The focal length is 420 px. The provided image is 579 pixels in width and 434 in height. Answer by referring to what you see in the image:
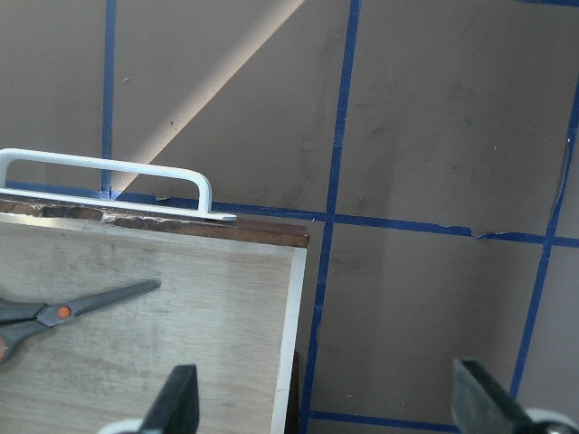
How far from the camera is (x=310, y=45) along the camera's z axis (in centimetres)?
41.8

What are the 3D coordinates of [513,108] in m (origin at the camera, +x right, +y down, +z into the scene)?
(0.225, -0.111, 0.424)

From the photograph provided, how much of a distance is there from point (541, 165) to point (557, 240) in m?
0.084

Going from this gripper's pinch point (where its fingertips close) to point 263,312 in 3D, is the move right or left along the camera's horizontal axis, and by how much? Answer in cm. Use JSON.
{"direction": "left", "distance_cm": 3.5}

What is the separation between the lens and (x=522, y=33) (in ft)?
1.347

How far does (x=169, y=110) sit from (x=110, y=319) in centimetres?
21.4

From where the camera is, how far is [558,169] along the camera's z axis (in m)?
0.434

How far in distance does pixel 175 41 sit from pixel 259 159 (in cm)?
14.4

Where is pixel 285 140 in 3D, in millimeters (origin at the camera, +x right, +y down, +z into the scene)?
(-5, -81, 436)

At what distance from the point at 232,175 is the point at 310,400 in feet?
0.903

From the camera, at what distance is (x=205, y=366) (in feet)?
1.163

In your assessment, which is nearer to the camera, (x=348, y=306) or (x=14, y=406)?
(x=14, y=406)

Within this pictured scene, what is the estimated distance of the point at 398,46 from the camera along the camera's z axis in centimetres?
41.6

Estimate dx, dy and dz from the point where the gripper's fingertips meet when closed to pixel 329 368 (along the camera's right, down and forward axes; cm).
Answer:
(3.2, 11.4, 32.1)

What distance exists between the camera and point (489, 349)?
47.2 centimetres

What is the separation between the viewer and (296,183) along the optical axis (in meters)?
0.443

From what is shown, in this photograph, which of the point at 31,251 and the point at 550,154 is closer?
the point at 31,251

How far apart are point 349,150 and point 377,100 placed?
0.057 metres

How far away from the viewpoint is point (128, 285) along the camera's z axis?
13.76 inches

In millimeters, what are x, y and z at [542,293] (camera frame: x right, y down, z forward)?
(275, 82, 458)

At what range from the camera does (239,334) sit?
0.352 metres

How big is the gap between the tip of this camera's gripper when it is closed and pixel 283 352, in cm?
18.5

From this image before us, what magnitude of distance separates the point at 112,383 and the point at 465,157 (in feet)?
1.302

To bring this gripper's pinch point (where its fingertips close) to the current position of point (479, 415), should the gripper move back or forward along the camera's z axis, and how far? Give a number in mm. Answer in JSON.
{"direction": "back", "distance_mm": 35}

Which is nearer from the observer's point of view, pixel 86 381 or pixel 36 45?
pixel 86 381
